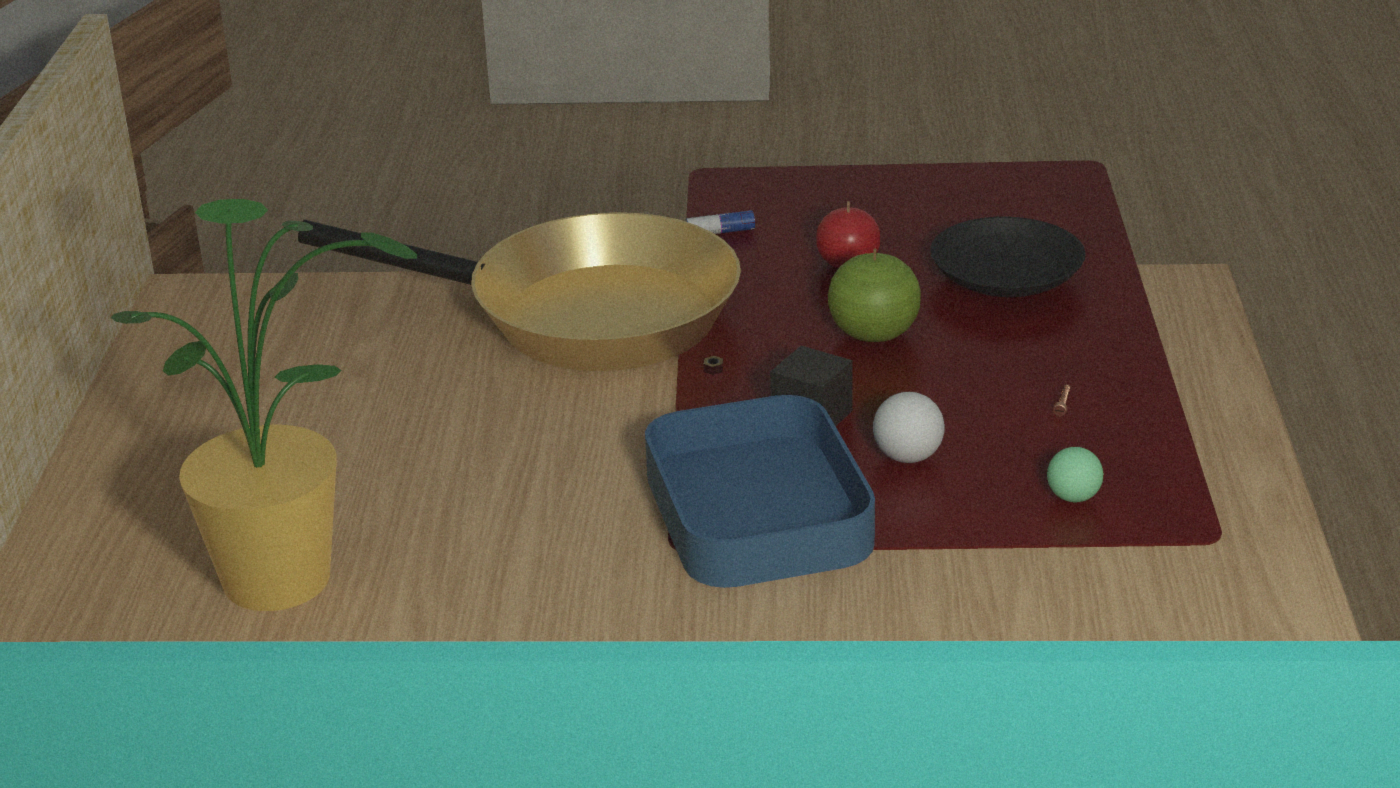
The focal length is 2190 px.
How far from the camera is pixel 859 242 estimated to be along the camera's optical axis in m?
2.002

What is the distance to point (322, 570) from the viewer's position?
5.323 feet

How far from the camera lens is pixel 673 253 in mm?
2033

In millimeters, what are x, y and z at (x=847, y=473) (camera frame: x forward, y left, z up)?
(1697, -114, -62)

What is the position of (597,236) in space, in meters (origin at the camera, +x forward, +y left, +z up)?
(2.050, 0.096, 0.148)

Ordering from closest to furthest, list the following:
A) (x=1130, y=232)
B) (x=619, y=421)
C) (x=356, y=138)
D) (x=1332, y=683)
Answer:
(x=1332, y=683)
(x=619, y=421)
(x=1130, y=232)
(x=356, y=138)

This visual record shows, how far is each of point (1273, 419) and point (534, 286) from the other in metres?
0.673

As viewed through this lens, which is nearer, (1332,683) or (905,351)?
(1332,683)

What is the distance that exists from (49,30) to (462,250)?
3.418ft

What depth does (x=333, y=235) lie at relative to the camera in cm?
198.2

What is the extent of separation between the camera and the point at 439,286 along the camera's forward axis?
6.687 feet

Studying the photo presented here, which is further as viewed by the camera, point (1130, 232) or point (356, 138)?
point (356, 138)

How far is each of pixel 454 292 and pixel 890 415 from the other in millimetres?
497

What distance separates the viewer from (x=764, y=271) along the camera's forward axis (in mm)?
2038

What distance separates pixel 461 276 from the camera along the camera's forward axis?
197.1 centimetres

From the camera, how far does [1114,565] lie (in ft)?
5.344

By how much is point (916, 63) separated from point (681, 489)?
99.89 inches
